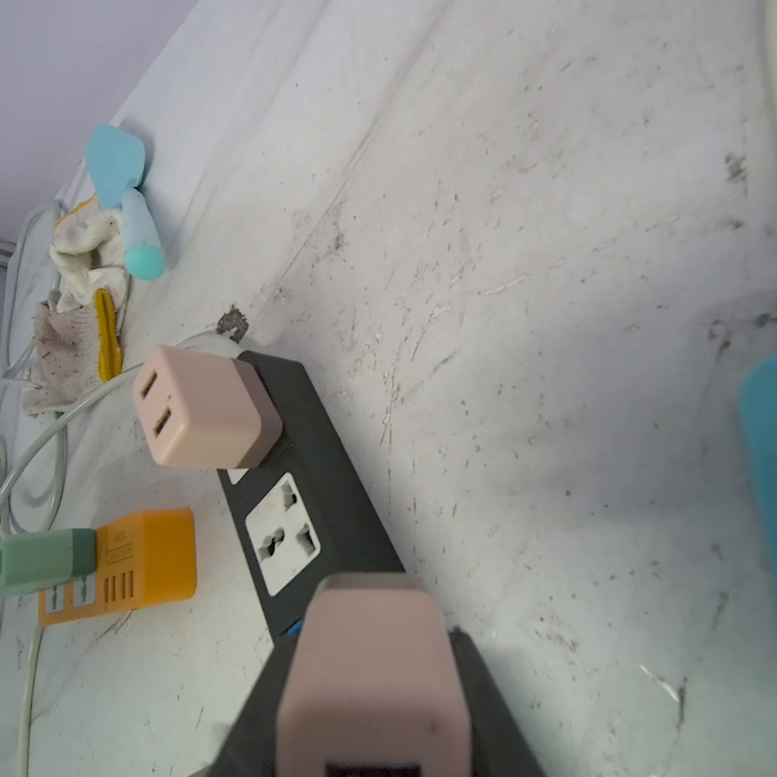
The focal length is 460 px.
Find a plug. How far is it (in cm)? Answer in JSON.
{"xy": [30, 563], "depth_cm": 25.9}
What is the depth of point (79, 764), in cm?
33.0
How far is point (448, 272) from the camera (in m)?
0.187
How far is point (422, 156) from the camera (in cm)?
20.4
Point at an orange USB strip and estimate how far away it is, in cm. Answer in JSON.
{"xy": [143, 573], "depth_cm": 24.9}
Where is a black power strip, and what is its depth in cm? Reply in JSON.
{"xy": [307, 454], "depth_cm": 18.8}
